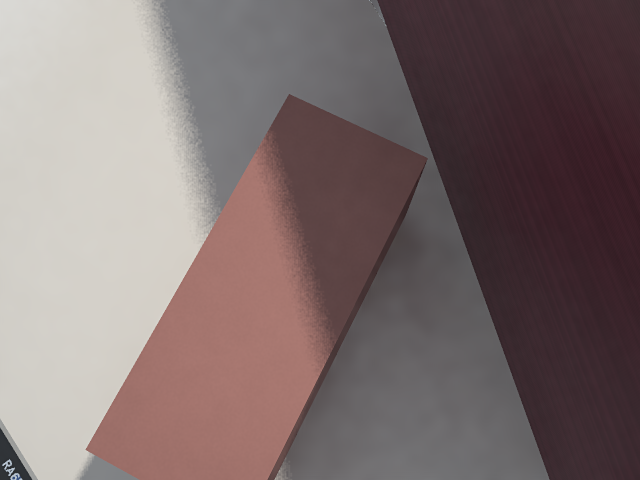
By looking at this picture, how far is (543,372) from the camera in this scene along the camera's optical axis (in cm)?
19.5

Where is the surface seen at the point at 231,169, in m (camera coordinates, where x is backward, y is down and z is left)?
(-0.242, -0.024, 0.030)

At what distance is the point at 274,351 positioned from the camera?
0.177 m

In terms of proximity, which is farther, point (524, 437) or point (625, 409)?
point (524, 437)

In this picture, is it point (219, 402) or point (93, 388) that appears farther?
point (93, 388)

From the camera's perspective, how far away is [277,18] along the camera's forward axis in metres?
0.259

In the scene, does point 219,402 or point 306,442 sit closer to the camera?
point 219,402

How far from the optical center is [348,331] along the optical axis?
0.228m

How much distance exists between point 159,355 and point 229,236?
1.36 inches

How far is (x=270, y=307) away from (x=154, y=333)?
2.9cm

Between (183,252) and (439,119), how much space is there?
9.2 cm

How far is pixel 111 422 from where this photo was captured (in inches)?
6.78

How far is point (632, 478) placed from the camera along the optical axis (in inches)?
6.19

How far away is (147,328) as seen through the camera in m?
0.228

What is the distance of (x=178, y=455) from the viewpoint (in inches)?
6.70

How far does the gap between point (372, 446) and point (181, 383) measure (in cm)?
7.1

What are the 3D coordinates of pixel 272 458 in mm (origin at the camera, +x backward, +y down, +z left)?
(-170, 52, 11)

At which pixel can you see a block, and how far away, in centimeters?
[263, 304], 18.0 centimeters
